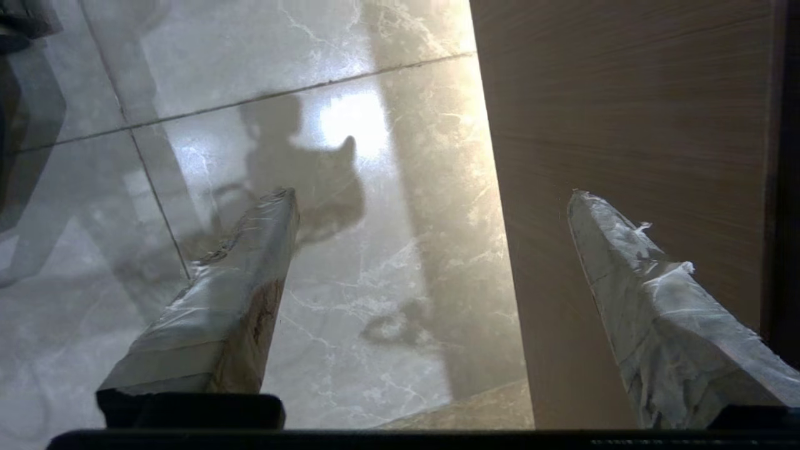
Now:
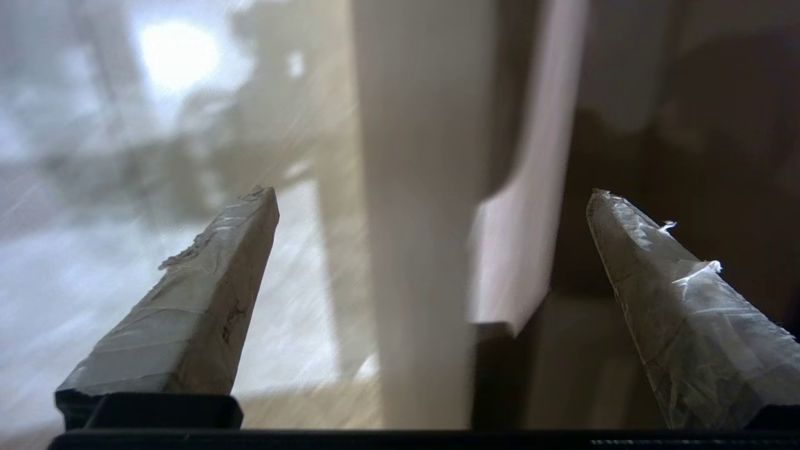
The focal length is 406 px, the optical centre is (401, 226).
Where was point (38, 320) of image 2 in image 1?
hidden
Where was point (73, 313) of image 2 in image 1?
hidden
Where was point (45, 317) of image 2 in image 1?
hidden
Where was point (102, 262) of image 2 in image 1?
hidden
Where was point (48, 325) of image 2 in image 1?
hidden
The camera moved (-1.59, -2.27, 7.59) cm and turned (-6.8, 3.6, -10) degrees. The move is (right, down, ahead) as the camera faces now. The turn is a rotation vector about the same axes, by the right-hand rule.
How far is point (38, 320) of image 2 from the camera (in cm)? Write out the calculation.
In image 1: hidden, so can't triangulate
Estimated depth ~ 23.3 cm
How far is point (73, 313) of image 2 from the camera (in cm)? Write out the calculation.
In image 1: hidden, so can't triangulate
Estimated depth ~ 24.6 cm
